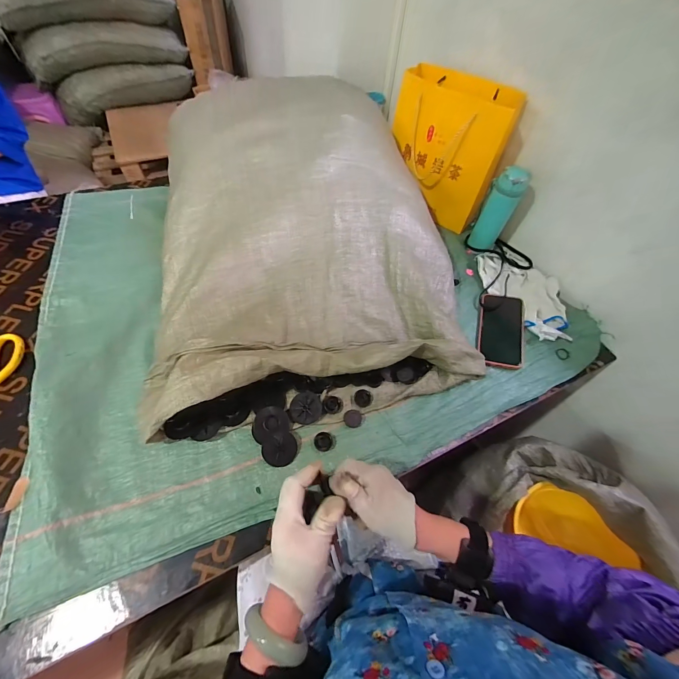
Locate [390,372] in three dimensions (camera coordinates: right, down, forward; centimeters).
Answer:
(8.8, 5.6, 54.1)

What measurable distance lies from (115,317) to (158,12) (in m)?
2.04

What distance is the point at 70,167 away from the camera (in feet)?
5.33

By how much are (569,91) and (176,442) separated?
86.1cm

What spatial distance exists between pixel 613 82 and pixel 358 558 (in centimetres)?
82.1

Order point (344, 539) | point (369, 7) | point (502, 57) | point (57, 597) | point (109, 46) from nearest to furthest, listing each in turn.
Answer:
1. point (57, 597)
2. point (344, 539)
3. point (502, 57)
4. point (369, 7)
5. point (109, 46)

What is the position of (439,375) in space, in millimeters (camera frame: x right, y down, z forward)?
(170, 61, 531)

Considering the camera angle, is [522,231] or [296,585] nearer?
[296,585]

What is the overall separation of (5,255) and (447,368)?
0.90 m

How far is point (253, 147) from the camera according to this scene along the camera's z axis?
1.831 ft

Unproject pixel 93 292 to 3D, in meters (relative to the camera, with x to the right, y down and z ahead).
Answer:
(-0.472, -0.091, 0.600)

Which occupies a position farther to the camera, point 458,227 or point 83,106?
point 83,106

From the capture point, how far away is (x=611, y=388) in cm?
72.8

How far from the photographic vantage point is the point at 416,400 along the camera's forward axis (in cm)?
53.1

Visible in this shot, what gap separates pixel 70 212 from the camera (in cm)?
71.4

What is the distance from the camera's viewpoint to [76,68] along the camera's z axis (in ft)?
5.56

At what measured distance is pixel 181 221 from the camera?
1.826 ft

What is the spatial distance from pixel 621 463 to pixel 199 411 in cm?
79.9

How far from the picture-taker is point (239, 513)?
420 mm

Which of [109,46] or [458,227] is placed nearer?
[458,227]

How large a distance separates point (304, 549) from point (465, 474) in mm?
454

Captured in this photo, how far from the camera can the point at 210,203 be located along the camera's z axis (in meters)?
0.55

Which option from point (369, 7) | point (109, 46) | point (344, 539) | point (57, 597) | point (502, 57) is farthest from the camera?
point (109, 46)
